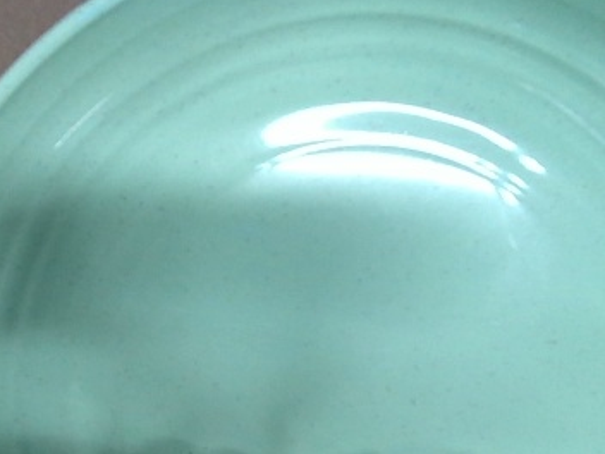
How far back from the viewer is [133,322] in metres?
0.143

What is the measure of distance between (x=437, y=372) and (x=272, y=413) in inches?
1.48

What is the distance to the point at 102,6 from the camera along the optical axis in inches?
4.66

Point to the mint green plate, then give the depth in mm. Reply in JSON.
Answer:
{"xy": [372, 214], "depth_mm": 144}

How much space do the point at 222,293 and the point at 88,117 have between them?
0.046 m

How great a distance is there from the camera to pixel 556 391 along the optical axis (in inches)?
5.90

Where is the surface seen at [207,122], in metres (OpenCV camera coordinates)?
(-0.020, -0.022, 0.141)

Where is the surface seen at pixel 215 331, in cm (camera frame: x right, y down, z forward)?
(-1.9, 2.3, 14.4)

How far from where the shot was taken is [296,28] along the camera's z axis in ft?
0.449

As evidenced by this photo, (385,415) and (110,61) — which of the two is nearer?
(110,61)

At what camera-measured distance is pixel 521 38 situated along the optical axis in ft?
0.454

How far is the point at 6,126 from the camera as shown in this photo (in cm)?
12.4

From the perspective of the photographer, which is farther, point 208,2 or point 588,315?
point 588,315

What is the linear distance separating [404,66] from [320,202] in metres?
0.032

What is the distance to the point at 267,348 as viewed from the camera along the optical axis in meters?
0.145

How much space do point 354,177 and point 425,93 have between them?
22 mm

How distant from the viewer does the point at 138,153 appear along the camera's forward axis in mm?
139
